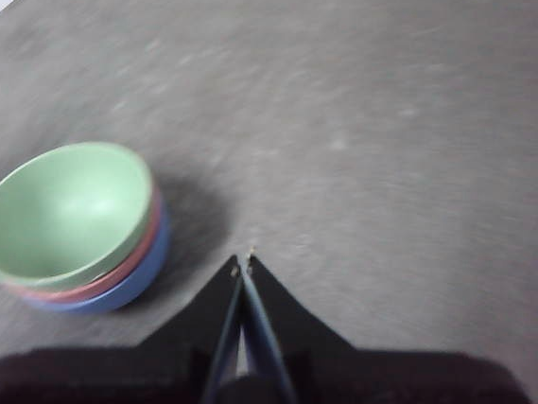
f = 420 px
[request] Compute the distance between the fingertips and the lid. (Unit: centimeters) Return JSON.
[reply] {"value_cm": null}
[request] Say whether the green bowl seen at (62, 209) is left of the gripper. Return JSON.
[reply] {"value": true}
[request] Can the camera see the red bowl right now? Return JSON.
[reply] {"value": true}
